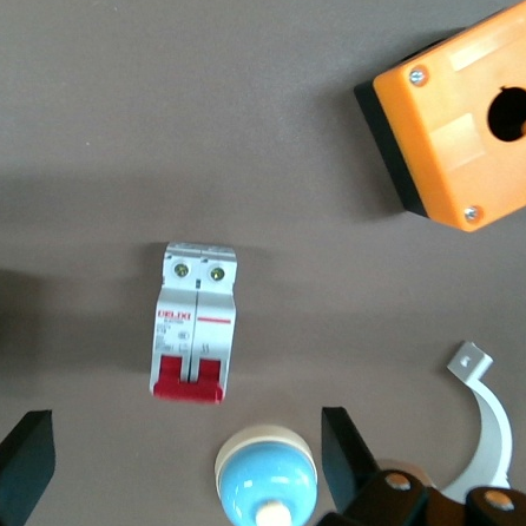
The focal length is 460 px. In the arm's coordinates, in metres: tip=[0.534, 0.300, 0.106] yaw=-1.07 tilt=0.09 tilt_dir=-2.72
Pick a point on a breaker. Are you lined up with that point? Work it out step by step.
Breaker: at (195, 320)
Where the gripper would land: (193, 363)
Error right in the picture ≈ 0.002 m
Error up in the picture ≈ 0.021 m
Picture right, in the arm's axes = (cos(yaw), sin(yaw)) = (cos(-1.07), sin(-1.07)) = (0.480, -0.877)
Picture up, in the arm's axes = (-sin(yaw), cos(yaw)) = (0.877, 0.480)
Move = error right × picture right + error up × picture up = 0.002 × (0.480, -0.877) + 0.021 × (0.877, 0.480) = (0.019, 0.008) m
Goal = tip + move = (0.534, 0.300) + (0.019, 0.008) = (0.553, 0.308) m
Length of the move = √(0.019² + 0.008²) = 0.021 m
Lined up (within 0.02 m)? 0.021 ≥ 0.02, so no
